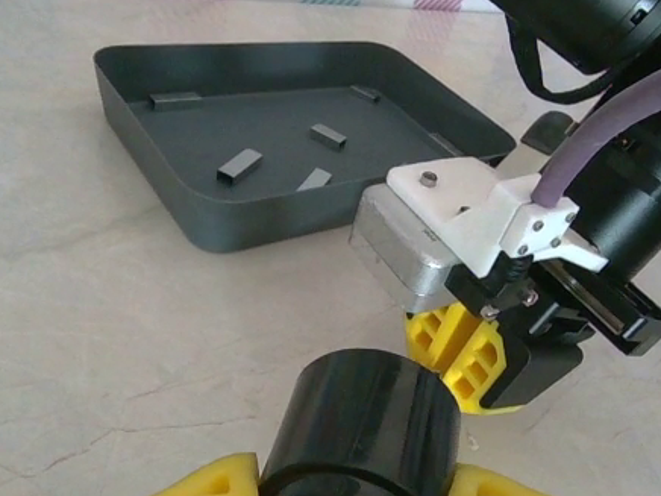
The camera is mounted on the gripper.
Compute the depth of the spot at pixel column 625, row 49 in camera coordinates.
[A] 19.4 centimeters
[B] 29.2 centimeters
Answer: [A] 19.4 centimeters
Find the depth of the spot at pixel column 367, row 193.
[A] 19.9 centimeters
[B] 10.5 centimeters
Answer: [A] 19.9 centimeters
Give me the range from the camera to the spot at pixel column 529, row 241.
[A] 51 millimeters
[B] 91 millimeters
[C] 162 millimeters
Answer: [C] 162 millimeters
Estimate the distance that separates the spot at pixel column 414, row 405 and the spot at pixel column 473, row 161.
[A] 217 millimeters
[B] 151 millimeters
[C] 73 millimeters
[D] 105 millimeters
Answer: [B] 151 millimeters
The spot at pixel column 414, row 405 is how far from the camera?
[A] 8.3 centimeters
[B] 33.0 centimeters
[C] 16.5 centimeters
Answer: [A] 8.3 centimeters
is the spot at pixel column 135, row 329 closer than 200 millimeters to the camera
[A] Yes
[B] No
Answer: [B] No
